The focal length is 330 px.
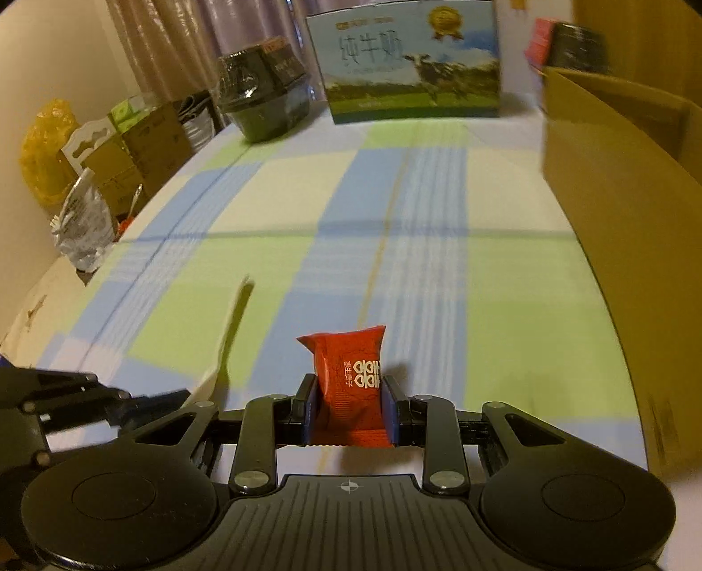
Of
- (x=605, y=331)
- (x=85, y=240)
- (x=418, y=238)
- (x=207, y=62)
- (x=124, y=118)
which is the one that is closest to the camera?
(x=605, y=331)

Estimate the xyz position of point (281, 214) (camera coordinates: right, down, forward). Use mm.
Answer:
(-76, -79, 358)

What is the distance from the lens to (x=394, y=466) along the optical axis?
163mm

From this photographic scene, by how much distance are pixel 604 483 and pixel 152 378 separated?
0.294 meters

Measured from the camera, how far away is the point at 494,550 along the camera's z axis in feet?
0.116

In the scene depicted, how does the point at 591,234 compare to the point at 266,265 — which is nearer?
the point at 591,234

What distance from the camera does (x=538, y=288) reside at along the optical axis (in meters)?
0.225

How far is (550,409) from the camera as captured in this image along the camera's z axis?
163 mm

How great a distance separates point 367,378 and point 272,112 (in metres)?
0.500

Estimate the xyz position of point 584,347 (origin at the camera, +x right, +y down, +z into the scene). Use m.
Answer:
(0.158, 0.039, 0.183)

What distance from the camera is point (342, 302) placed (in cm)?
25.6

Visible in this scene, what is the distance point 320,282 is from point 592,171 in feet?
0.790

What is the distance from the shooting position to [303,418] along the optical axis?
0.311 feet

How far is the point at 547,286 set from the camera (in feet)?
0.736

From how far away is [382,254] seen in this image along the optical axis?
28.3 centimetres

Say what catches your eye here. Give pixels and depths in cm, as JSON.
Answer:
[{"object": "red candy packet", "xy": [349, 378], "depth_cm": 13.3}]

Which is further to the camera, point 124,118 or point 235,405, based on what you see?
point 124,118

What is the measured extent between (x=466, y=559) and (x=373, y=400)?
9.3 centimetres
